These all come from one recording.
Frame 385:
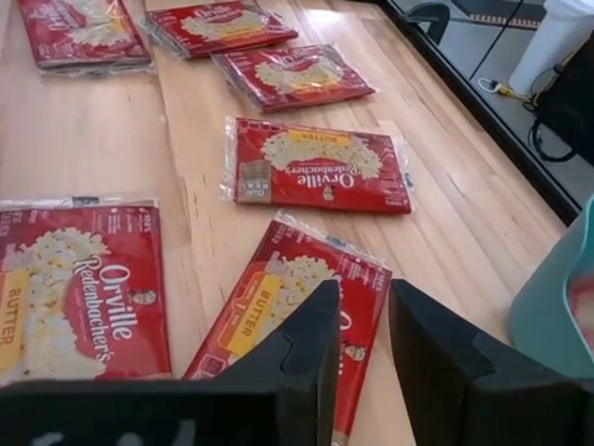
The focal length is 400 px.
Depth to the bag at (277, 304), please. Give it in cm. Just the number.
27.4
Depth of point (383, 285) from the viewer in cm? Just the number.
30.1
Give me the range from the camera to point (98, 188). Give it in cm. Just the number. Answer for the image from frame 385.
32.4
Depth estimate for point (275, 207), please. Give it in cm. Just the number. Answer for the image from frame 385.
34.7
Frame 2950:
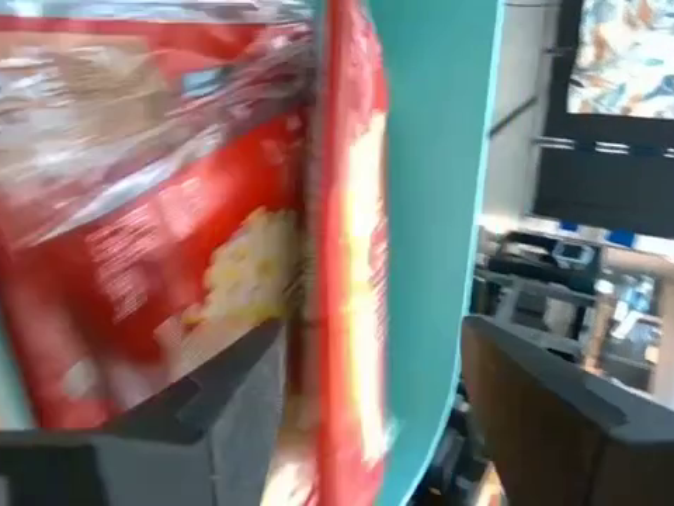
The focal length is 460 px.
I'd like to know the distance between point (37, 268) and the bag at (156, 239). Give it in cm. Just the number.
2.5
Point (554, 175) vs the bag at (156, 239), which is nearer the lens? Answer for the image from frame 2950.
bag at (156, 239)
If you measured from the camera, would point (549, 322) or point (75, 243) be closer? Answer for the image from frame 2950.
point (75, 243)
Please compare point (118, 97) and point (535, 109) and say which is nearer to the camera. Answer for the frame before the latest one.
point (118, 97)
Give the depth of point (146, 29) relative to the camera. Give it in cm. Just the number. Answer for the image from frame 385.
48.5
